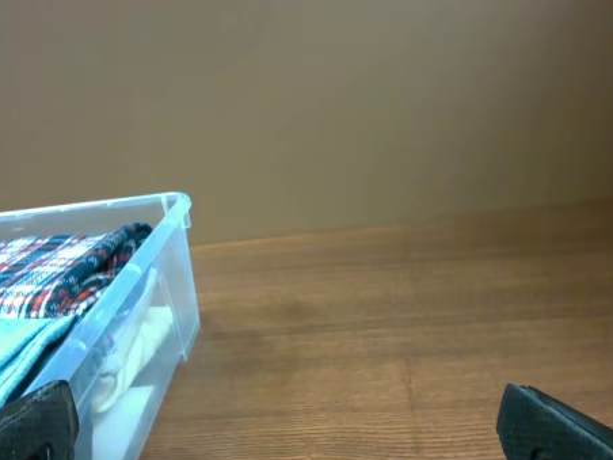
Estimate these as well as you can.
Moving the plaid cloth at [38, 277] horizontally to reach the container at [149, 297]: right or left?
right
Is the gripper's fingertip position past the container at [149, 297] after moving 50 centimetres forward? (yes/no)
yes
